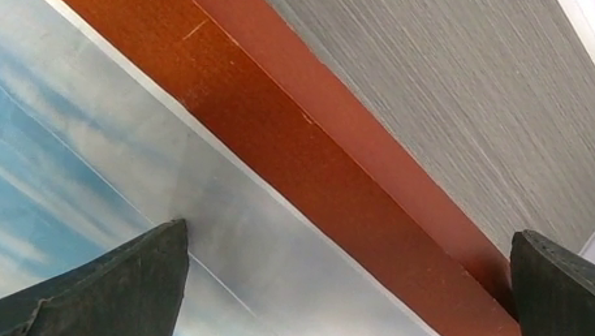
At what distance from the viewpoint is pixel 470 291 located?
5.08 inches

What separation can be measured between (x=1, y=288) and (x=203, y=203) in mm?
84

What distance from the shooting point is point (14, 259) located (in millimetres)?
176

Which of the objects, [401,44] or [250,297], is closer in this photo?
[250,297]

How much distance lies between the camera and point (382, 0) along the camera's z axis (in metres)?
0.409

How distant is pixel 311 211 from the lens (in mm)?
127

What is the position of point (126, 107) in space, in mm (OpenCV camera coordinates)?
(-38, -14, 133)

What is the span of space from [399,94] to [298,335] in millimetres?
284

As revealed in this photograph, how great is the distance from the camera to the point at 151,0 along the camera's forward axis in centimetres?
10.6

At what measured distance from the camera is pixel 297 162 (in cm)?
12.0

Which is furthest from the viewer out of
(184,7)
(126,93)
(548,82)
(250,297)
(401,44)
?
(548,82)

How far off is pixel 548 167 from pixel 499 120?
0.241 ft

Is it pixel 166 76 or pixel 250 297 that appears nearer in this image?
pixel 166 76

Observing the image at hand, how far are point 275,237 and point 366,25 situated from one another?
292 mm

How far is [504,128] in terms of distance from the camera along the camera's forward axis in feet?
1.516

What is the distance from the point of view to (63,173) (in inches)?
5.94

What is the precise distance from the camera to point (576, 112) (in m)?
0.493

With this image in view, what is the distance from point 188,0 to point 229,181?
1.90 inches

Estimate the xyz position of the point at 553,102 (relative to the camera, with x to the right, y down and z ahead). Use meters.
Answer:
(0.229, -0.059, 0.482)

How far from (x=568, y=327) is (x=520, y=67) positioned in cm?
40.3

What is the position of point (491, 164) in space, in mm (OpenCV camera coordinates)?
(163, -3, 459)

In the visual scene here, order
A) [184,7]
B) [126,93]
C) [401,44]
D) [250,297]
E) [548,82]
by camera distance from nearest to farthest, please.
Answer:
[184,7] → [126,93] → [250,297] → [401,44] → [548,82]

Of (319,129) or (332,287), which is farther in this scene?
(332,287)
